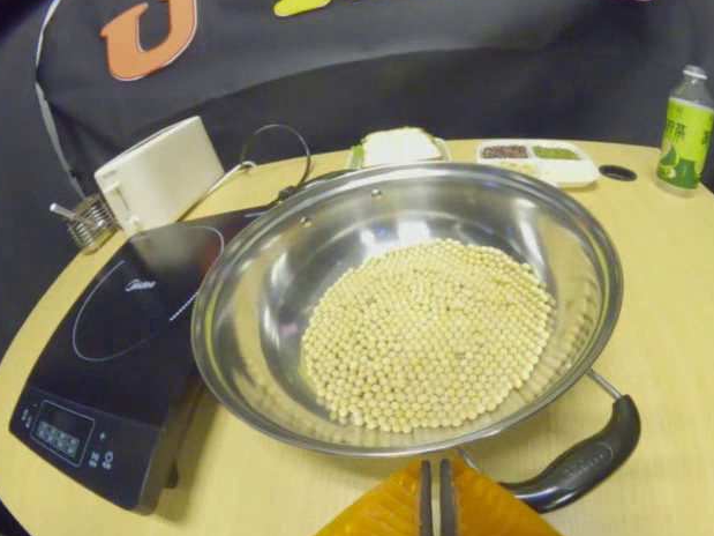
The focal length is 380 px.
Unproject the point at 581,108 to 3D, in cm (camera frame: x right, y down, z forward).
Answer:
(43.2, -40.0, 60.6)

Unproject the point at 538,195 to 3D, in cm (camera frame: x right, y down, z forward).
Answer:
(13.3, -6.6, 25.5)

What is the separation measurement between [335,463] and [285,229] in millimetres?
212

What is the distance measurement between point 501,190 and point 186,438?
33.5 cm

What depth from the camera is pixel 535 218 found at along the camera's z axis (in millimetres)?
257

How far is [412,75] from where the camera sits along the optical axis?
63.8cm

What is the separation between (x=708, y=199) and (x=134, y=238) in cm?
81.2

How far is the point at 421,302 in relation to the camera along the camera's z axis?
269 millimetres

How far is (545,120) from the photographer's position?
2.121ft

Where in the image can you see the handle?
(581,463)

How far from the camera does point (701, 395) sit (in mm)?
159

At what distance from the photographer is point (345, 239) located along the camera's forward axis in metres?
0.327

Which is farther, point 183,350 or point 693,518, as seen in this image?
point 183,350

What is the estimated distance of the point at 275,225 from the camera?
1.027 ft

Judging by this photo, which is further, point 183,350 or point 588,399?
point 183,350

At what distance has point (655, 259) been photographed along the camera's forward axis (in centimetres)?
28.0

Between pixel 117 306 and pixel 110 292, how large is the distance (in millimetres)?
45

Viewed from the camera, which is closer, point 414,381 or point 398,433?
point 398,433
